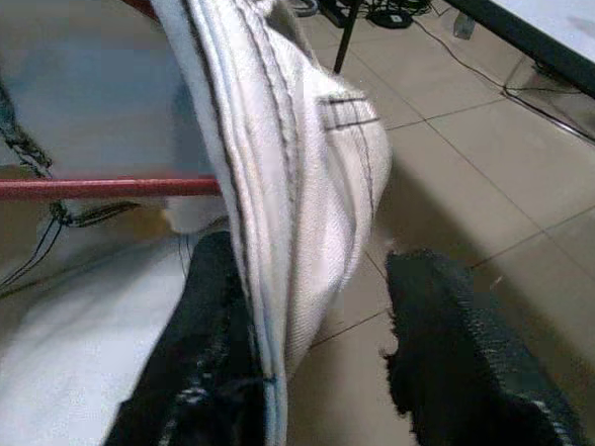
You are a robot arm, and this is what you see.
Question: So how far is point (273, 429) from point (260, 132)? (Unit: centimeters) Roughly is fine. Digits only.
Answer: 5

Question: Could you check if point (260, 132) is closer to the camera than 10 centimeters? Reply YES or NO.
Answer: YES.

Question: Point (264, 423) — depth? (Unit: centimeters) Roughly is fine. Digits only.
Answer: 6

